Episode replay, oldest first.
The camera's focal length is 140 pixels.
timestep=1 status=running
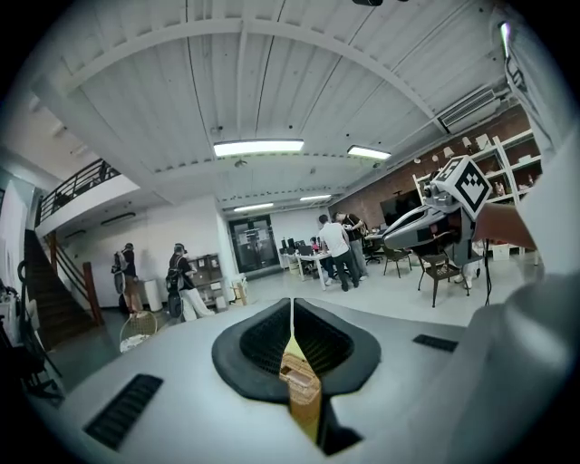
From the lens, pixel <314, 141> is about 7.6 feet away.
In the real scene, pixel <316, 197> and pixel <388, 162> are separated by 8.6 feet, point to point.
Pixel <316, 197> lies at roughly 15.4 feet from the camera.
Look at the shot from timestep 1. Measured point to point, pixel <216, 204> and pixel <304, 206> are 10.7 feet apart.
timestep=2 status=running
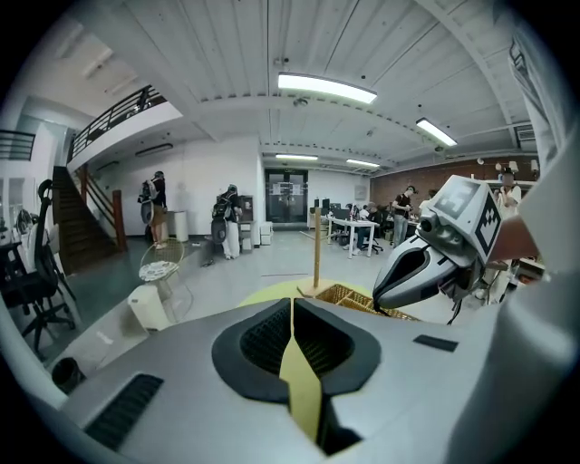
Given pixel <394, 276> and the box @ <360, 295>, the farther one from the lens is the box @ <360, 295>.
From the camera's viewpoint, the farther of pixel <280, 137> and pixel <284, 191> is pixel <284, 191>.
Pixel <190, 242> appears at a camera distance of 8.9 feet.
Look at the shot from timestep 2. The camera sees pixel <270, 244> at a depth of 12.4 feet.
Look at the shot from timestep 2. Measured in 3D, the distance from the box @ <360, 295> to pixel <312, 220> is 16.8 feet.
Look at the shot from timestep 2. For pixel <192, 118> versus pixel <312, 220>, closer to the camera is pixel <192, 118>.
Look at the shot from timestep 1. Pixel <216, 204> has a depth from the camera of 11.4 feet.
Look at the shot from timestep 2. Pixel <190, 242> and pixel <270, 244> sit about 6.6 feet from each other.
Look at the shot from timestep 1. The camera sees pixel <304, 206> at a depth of 17.6 feet.
